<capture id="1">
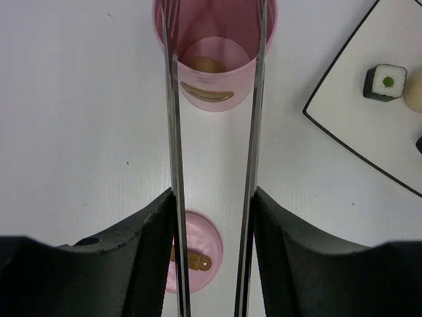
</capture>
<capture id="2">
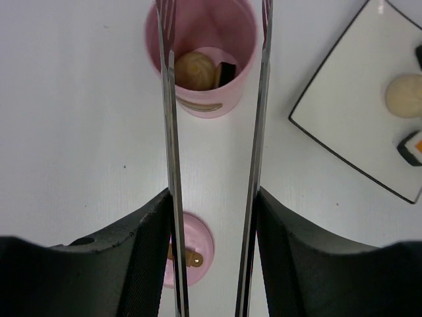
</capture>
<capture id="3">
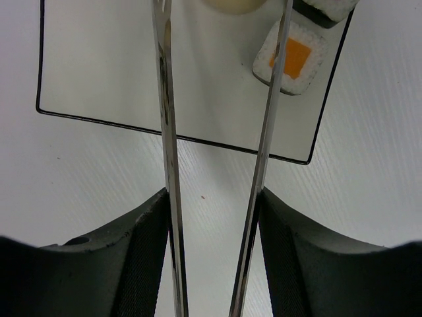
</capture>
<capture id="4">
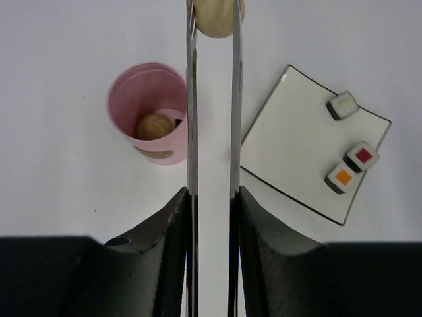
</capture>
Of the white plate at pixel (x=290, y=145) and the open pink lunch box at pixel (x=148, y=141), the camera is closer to the open pink lunch box.
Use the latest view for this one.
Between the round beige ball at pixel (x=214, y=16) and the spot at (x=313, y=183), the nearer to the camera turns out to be the round beige ball at pixel (x=214, y=16).
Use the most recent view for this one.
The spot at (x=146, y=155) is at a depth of 40 cm.
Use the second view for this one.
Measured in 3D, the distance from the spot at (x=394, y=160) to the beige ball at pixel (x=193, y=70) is 31 cm.
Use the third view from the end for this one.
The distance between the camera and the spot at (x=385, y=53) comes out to 37 cm.
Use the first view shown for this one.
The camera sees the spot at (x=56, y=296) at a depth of 4 cm.
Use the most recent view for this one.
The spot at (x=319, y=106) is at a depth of 48 cm.
